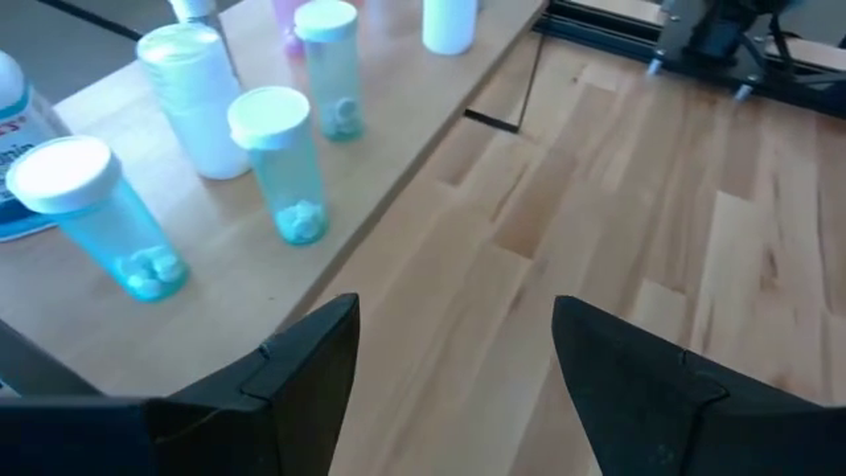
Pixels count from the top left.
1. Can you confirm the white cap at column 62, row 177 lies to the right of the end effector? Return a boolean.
false
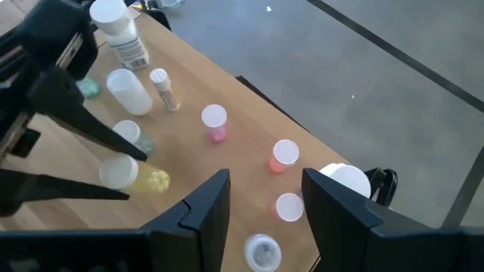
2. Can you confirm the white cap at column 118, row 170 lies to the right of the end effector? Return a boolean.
false
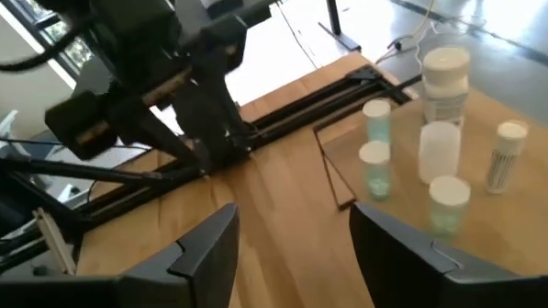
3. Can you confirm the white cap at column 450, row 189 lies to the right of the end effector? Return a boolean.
true
